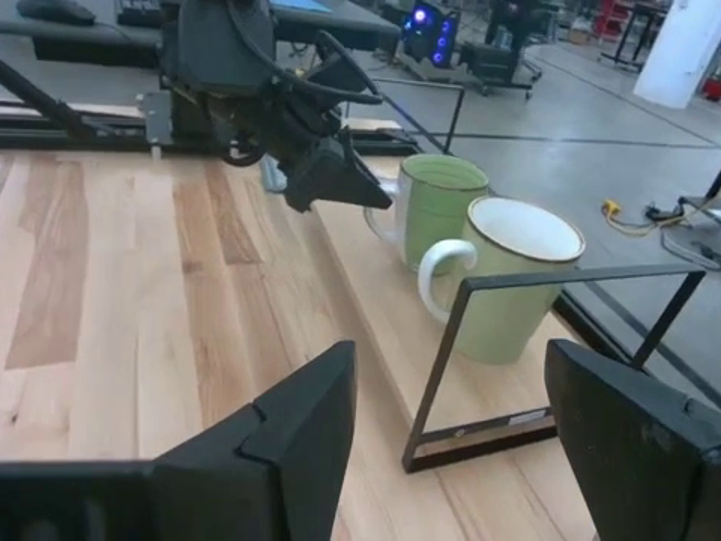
fingertips to the handle seen at (449,248): 258 mm.
fingertip-to-mug seen at (431,194) distance: 351 mm.
